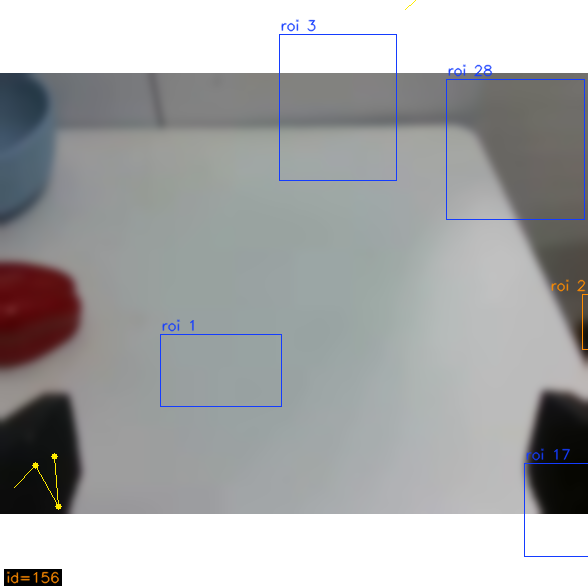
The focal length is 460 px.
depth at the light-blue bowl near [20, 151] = 465 millimeters.
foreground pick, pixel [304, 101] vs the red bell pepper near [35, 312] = The red bell pepper near [35, 312].
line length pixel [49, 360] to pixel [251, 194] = 282 millimeters.
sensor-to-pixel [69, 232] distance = 512 millimeters.
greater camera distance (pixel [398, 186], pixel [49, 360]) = Pixel [398, 186].
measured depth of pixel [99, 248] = 498 millimeters.
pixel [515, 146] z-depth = 685 millimeters.
